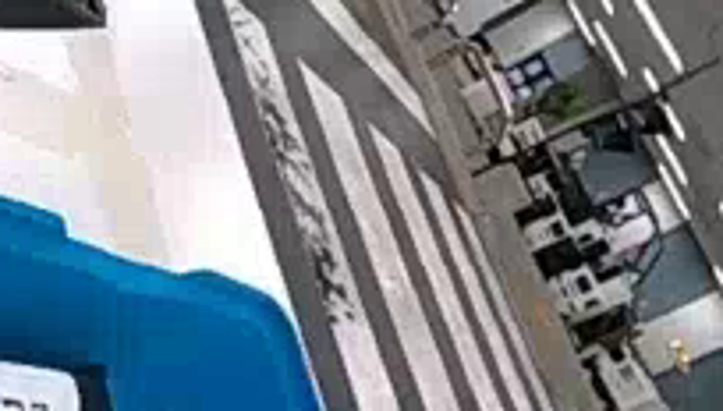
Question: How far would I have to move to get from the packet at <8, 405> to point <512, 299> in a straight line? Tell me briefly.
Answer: About 6.74 metres apart.

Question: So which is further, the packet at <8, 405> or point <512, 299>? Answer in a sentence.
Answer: Point <512, 299> is the more distant one.

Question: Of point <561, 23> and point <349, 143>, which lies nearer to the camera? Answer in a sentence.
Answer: Point <349, 143> is closer.

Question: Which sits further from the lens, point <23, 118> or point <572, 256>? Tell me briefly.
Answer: Looks like point <572, 256>.

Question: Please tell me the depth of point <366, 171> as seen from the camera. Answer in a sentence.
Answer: It's roughly 4.21 metres from the lens.

